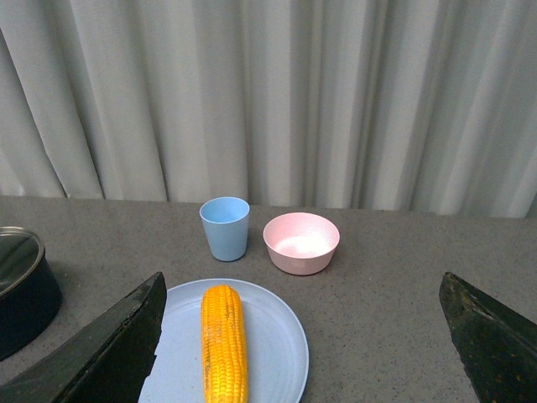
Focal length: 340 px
horizontal and vertical gripper correction for the corn = left: 5.9 cm / down: 22.3 cm
fingertip-to-plate seen at <278, 356> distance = 31.4 cm
end effector to the corn axial = 17.9 cm
